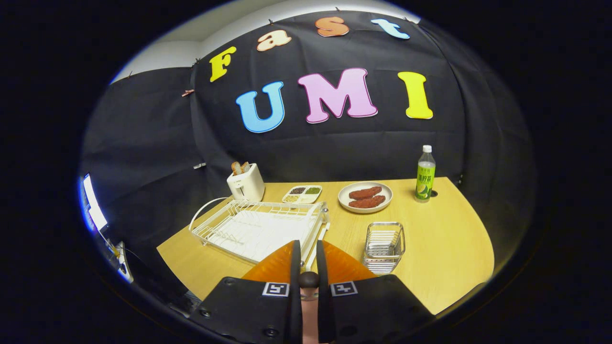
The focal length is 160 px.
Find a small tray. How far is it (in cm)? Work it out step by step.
Location: (302, 194)
Edge pixels: (285, 194), (320, 194)
Size in the image = 320 - 285 = 35 px
Actual size ~ 15.0 cm
Distance = focal length * actual size / size in the image = 160 * 15.0 / 35 = 68.6 cm
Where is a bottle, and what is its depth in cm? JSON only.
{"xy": [425, 174], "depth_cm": 38.8}
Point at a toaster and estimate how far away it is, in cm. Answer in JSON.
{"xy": [245, 182], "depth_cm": 60.7}
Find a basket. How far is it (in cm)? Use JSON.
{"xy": [384, 244], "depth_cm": 31.7}
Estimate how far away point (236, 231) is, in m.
0.476
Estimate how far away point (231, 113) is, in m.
0.781
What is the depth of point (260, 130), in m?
0.780
